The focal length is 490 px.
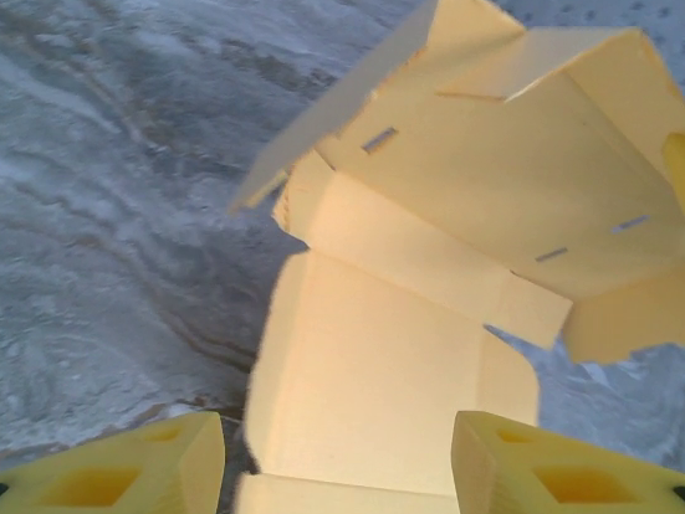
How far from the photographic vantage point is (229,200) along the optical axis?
269 millimetres

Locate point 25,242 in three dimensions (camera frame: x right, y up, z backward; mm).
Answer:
(-131, 6, -197)

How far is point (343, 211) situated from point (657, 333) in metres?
0.20

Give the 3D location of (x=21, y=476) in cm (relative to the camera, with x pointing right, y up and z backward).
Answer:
(-4.4, -3.0, -6.6)

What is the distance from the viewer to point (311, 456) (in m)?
0.22

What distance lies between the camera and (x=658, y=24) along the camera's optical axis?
0.60 meters

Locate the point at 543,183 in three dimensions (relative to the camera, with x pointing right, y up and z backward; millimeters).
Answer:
(96, 35, -233)

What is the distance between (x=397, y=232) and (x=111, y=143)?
0.501ft

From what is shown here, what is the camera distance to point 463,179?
0.24 meters

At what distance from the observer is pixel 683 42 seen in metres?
0.59

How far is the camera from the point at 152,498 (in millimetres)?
61

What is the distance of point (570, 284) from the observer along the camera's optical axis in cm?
32.1

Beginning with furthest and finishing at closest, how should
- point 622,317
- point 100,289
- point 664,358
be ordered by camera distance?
point 664,358 → point 622,317 → point 100,289

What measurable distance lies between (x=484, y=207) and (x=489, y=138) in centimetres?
5.3

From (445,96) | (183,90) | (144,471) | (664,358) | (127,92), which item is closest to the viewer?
(144,471)

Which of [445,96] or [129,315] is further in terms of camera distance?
[129,315]

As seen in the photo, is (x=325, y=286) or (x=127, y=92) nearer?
(x=325, y=286)

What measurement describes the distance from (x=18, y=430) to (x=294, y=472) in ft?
0.35

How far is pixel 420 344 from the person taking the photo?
0.883 ft

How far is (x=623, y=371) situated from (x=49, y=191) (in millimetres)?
482

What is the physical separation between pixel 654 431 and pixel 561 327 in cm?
20.0

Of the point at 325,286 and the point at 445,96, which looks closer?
the point at 445,96

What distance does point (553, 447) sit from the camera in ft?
0.24
